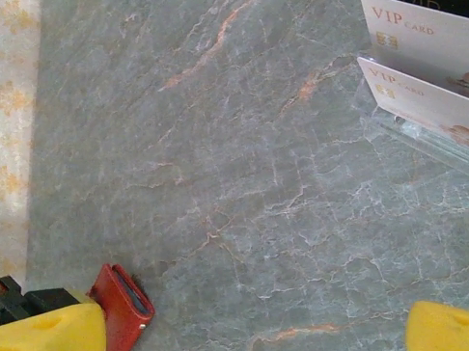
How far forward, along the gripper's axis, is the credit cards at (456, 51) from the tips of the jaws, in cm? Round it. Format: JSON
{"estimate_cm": 10}
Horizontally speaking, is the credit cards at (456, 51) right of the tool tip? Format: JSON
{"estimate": true}
